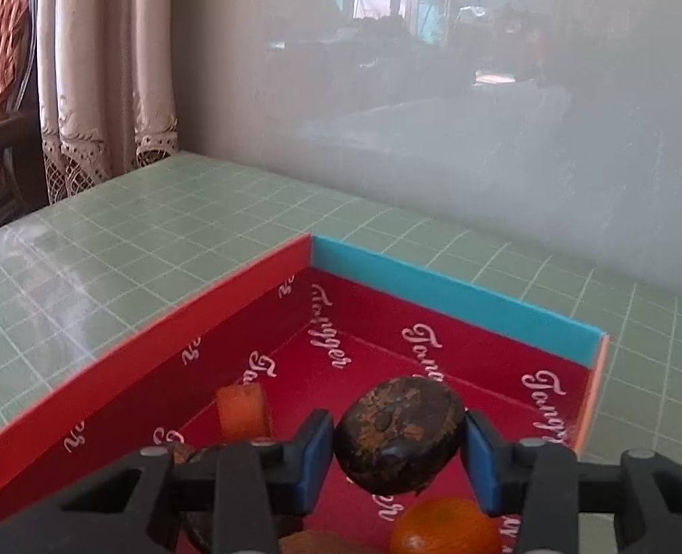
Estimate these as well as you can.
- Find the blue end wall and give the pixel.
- 450,293
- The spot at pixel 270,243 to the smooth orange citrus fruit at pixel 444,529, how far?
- about 11.3 inches
